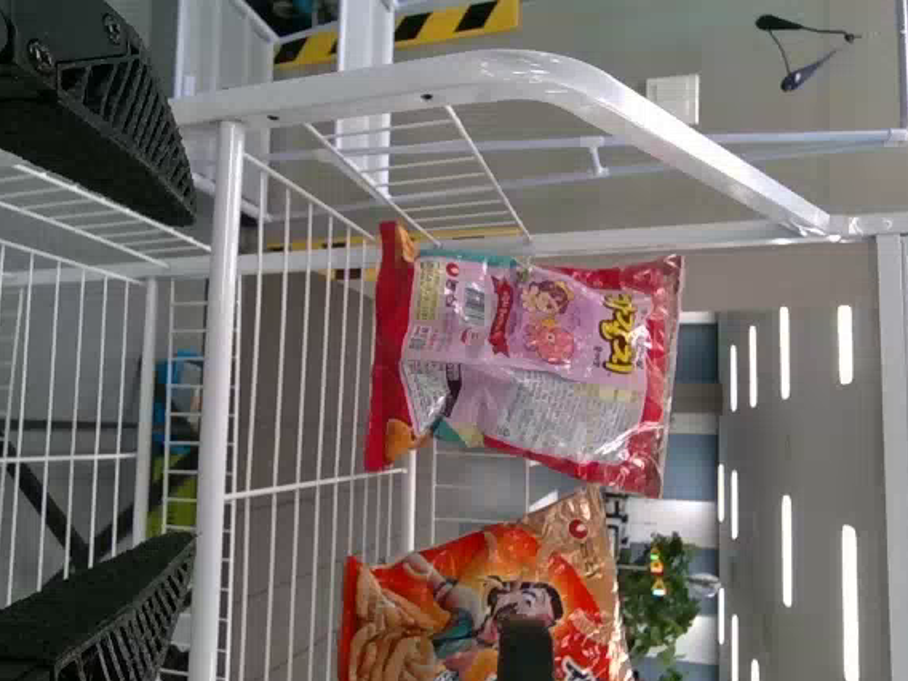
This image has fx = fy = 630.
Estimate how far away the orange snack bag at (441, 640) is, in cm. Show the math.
True span ≈ 19.5 cm
Edges: (339, 664), (618, 599)
Span in the image = sqrt((618 - 339)^2 + (664 - 599)^2) = 286 px
Distance from the camera = focal length * true span / span in the image = 630 * 19.5 / 286 = 43.0 cm
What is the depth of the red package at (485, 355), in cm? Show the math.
True span ≈ 21.5 cm
Edges: (376, 345), (672, 374)
Span in the image = sqrt((672 - 376)^2 + (374 - 345)^2) = 297 px
Distance from the camera = focal length * true span / span in the image = 630 * 21.5 / 297 = 45.6 cm
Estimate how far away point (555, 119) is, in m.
1.558
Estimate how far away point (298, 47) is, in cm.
179.1
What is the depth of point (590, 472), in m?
0.453
